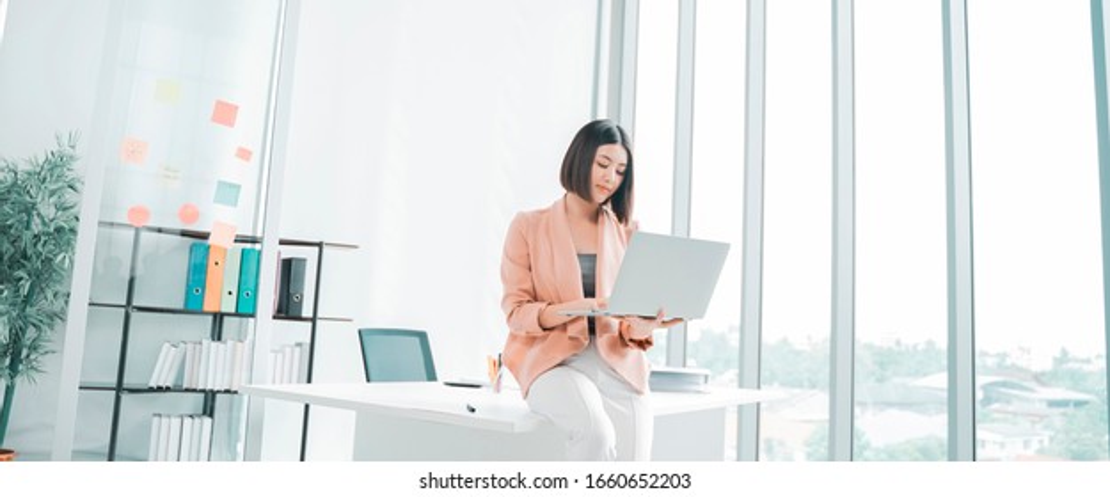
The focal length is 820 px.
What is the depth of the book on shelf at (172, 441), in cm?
339.6
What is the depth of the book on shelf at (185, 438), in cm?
342.6
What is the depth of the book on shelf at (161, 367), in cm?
336.3
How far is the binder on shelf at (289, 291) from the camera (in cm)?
378.3
